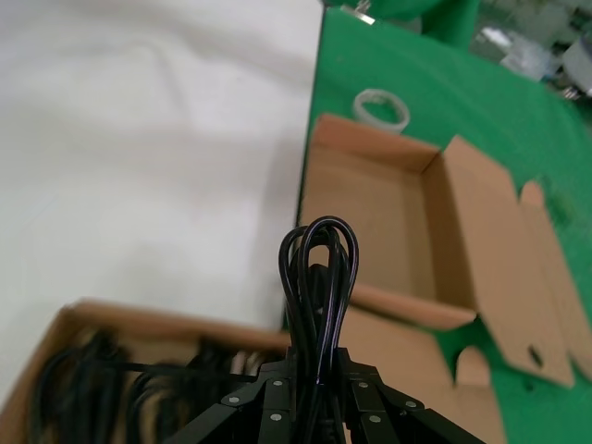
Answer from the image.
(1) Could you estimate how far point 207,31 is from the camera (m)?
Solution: 0.579 m
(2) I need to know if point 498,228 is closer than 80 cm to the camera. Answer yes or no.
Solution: yes
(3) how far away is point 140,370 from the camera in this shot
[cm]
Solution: 26.1 cm
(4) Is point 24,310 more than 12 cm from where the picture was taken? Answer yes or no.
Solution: yes
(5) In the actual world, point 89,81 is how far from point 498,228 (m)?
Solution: 0.559 m
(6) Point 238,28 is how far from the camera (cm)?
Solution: 61.1 cm
